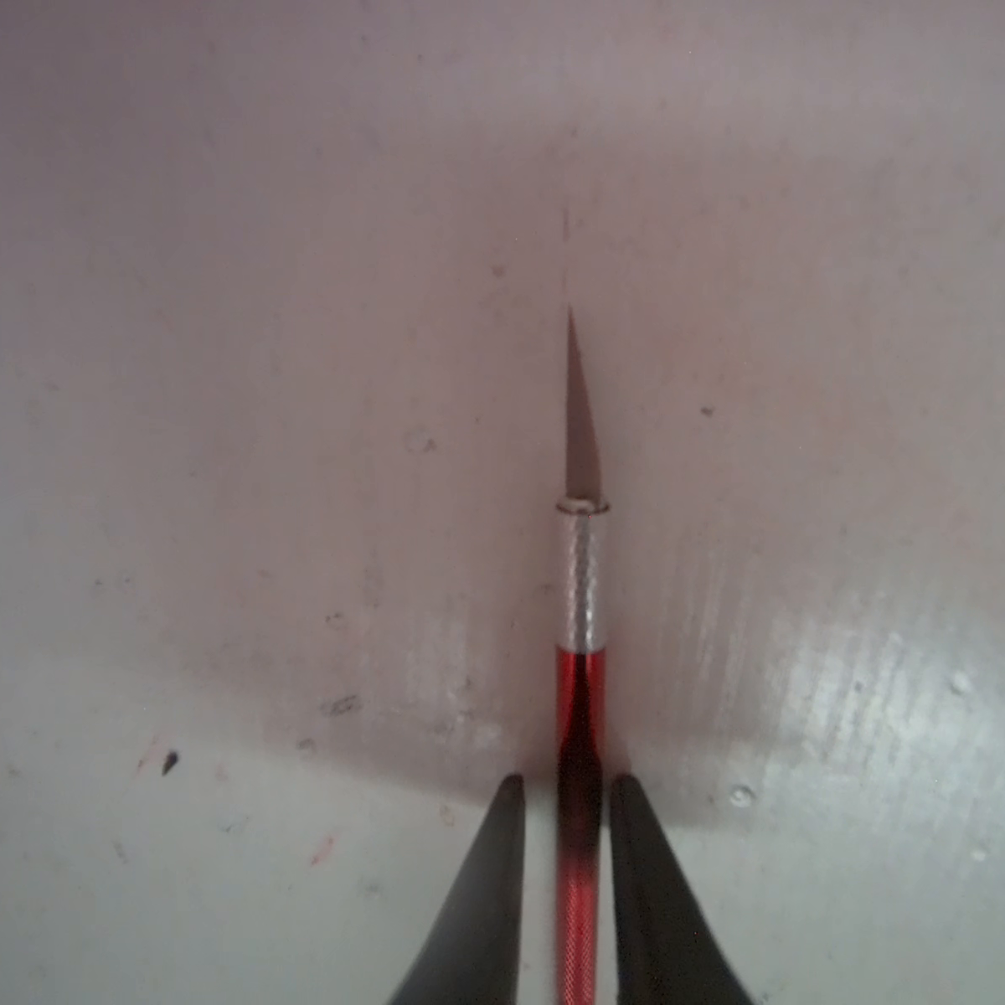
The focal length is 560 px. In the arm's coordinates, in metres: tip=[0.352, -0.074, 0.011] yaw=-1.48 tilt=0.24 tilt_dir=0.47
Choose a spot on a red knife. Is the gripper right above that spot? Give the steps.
Red knife: at (579, 698)
Spot straight below the gripper: (566, 812)
Offset right in the image: about 0.002 m
Offset up in the image: about 0.022 m
Image right, in the arm's axes = (cos(yaw), sin(yaw)) = (cos(-1.48), sin(-1.48)) = (0.091, -0.996)
Image up, in the arm's axes = (-sin(yaw), cos(yaw)) = (0.996, 0.091)
Move = offset right * image right + offset up * image up = 0.002 * (0.091, -0.996) + 0.022 * (0.996, 0.091) = (0.022, 0.000) m
Goal = tip + move = (0.352, -0.074) + (0.022, 0.000) = (0.374, -0.074) m
Distance to move = sqrt(0.022^2 + 0.000^2) = 0.022 m
Lined up (within 0.02 m)? 0.022 >= 0.02, so no
